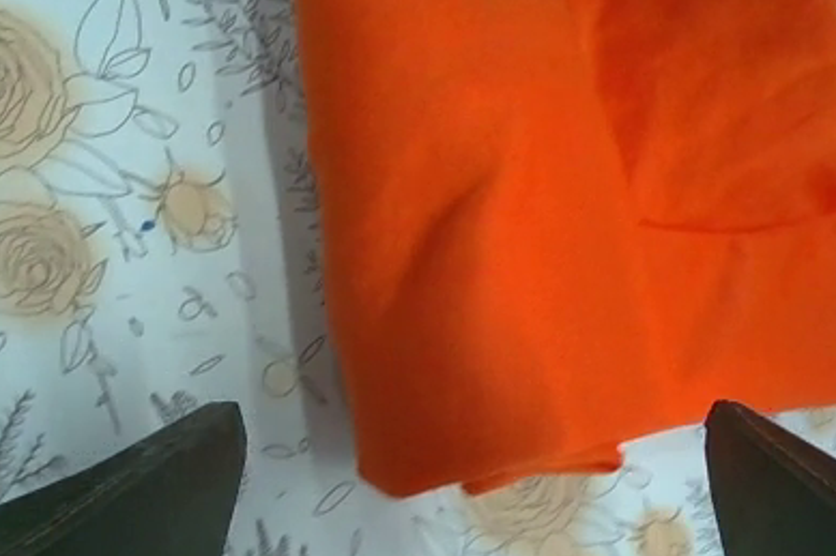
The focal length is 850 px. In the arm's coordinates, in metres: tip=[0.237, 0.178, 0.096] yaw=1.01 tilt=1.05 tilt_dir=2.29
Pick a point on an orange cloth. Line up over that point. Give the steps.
Orange cloth: pixel (553, 325)
Where the gripper would land: (371, 417)
Gap right in the picture ≈ 0.039 m
Gap up in the picture ≈ 0.022 m
Picture right, in the arm's axes = (cos(yaw), sin(yaw)) = (cos(1.01), sin(1.01)) = (0.532, 0.847)
Picture up, in the arm's axes = (-sin(yaw), cos(yaw)) = (-0.847, 0.532)
Move = gap right × picture right + gap up × picture up = 0.039 × (0.532, 0.847) + 0.022 × (-0.847, 0.532) = (0.002, 0.045) m
New position = tip + move = (0.237, 0.178) + (0.002, 0.045) = (0.239, 0.223) m
Distance to move = √(0.002² + 0.045²) = 0.045 m
Lined up to begin with (within 0.02 m)? 0.045 ≥ 0.02, so no
